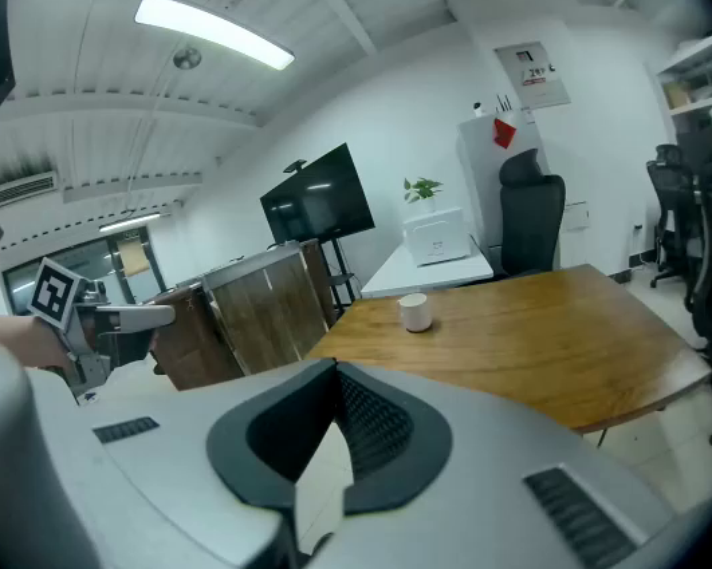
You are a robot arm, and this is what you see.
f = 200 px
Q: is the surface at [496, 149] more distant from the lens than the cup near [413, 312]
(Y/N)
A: Y
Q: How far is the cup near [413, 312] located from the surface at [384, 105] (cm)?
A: Best guess: 205.3 cm.
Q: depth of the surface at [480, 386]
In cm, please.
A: 36.9 cm, roughly.
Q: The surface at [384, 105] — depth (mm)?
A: Roughly 1530 mm from the viewpoint.
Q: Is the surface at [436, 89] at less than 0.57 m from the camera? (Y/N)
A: N
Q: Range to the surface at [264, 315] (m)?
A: Close to 1.083 m.
